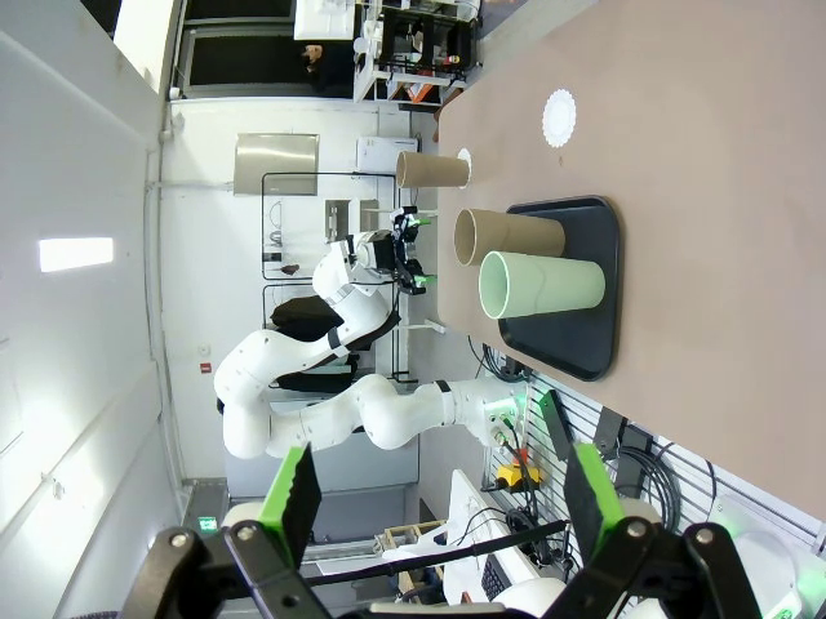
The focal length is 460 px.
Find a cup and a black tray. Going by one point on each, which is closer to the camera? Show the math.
Cup: pixel (520, 284), depth ≈ 55.0 cm
Black tray: pixel (574, 341), depth ≈ 67.8 cm
Compare the depths: 55.0 < 67.8
Closer to the camera: cup
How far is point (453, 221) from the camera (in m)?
1.158
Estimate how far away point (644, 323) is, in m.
0.530
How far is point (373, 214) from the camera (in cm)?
429.4
